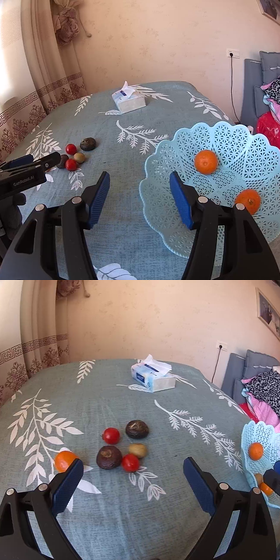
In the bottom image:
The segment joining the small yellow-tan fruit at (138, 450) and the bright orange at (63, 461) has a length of 11.2 cm.
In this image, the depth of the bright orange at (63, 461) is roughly 15.5 cm.
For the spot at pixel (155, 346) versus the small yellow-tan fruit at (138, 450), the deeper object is the spot at pixel (155, 346).
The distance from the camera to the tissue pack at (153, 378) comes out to 34.5 cm.
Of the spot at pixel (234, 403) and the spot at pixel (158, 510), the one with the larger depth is the spot at pixel (234, 403).
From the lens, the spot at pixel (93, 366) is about 45.9 cm away.
